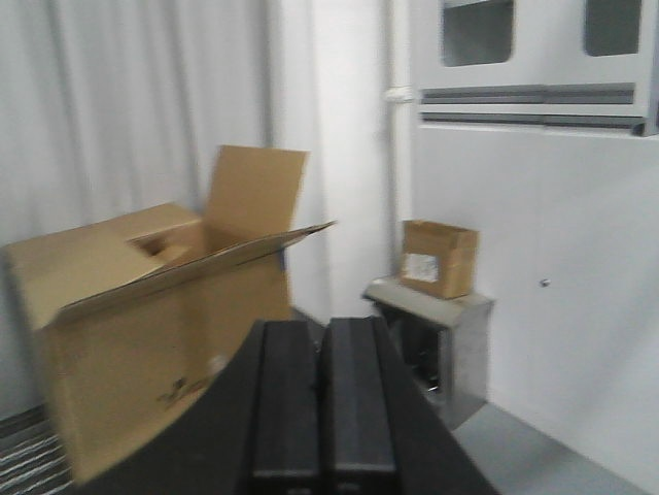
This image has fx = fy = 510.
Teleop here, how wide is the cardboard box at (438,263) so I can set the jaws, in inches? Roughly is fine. roughly 8 inches
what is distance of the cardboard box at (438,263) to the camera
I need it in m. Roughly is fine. roughly 1.48 meters
